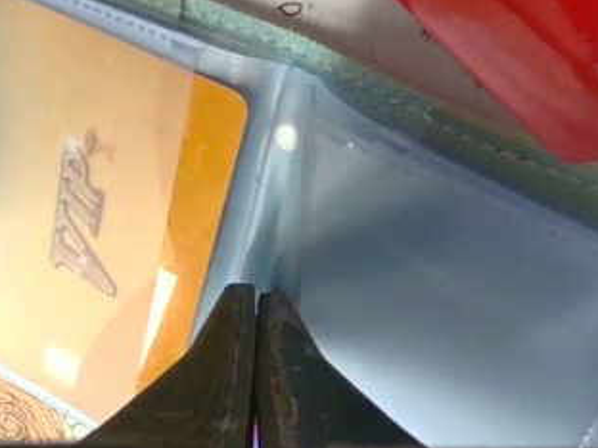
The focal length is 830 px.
Prompt: closest to cam between the yellow card seen at <83, 224> and the spot at pixel <416, 236>?
Response: spot at pixel <416, 236>

Prompt: closest to cam between the spot at pixel <524, 420> and the spot at pixel <14, 429>?
Response: spot at pixel <524, 420>

Prompt: closest to cam between the spot at pixel <336, 33> and the spot at pixel <71, 142>?
Response: spot at pixel <336, 33>

Prompt: what is distance of the spot at pixel <330, 23> to the camera
Give it in centimetres. Digits only.
Response: 13

Prompt: Report the point-to-point distance between the spot at pixel <14, 429> and the yellow card seen at <83, 224>. Give it in centimetres. Digits only.
Response: 8

Prompt: Tell me how far into the scene the spot at pixel <255, 123> sits, measured from the camera. Give it in centimetres. Digits only.
Response: 14

Prompt: How far would I have to move to get from the spot at pixel <416, 236> to the spot at pixel <524, 420> in a straight line, in centimetres? Digits only.
Response: 3

